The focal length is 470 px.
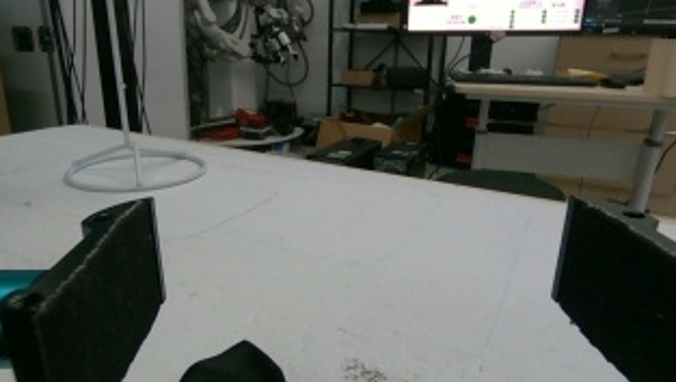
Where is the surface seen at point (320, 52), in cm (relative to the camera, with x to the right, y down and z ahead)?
(-12.9, -99.1, 338.8)

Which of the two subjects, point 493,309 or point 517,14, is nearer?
point 493,309

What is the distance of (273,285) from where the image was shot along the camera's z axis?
0.871 ft

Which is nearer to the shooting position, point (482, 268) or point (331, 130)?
point (482, 268)

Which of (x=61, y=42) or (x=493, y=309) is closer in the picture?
(x=493, y=309)

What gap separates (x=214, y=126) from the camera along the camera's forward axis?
2.96 meters

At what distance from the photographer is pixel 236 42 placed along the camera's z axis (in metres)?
2.88

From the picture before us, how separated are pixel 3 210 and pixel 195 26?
261.9 cm

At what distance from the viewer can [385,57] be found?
10.877ft

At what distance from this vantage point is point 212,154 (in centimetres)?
55.1

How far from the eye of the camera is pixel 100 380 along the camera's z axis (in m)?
0.07

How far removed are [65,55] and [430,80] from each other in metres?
2.13

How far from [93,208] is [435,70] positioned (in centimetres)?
305.7

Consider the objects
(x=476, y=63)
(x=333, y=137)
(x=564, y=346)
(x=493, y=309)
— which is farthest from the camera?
(x=333, y=137)

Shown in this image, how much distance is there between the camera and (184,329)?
0.22m

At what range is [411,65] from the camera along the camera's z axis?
3230 millimetres

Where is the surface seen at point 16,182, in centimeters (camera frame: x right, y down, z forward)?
(-30.8, -0.9, 42.8)

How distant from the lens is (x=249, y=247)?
31.4 cm

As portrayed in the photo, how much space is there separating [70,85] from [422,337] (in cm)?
210.8

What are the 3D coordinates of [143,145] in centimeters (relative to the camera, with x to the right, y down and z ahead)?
(-25.1, -5.9, 59.1)

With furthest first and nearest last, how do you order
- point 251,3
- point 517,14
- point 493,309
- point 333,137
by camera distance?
1. point 251,3
2. point 333,137
3. point 517,14
4. point 493,309

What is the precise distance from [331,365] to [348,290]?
0.07 metres

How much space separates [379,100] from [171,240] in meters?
3.13
